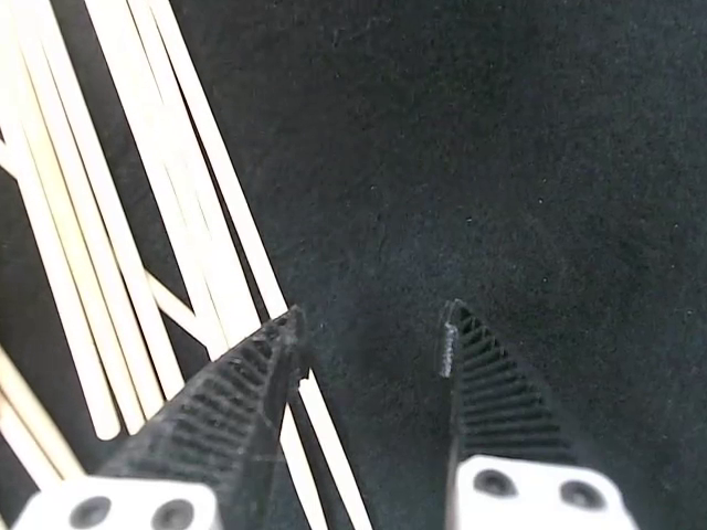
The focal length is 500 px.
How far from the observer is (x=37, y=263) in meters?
0.15

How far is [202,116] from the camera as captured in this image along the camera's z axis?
15.6 centimetres

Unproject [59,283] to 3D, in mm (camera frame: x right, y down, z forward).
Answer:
(-82, 7, 144)

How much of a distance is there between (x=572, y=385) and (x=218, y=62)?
0.16m

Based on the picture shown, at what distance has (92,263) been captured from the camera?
0.478 feet

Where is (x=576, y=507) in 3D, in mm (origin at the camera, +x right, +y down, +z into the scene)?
(34, 37, 74)

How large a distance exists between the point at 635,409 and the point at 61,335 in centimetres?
18.7

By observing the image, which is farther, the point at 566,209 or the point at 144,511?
the point at 566,209

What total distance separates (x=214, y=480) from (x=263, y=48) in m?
0.13

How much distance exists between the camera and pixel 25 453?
0.14m

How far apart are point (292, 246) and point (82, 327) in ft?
0.21

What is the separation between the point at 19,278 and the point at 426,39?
147 mm

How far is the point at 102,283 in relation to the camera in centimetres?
14.6

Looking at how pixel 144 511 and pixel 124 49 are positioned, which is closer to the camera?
pixel 144 511

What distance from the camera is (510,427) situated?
0.09 metres

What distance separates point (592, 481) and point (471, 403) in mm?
25

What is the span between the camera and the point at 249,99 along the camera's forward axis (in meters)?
0.16

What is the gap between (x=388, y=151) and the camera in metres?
0.17

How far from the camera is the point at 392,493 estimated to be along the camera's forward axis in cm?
16.0

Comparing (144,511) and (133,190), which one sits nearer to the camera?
(144,511)

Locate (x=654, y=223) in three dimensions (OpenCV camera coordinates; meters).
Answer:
(0.109, -0.012, 0.179)
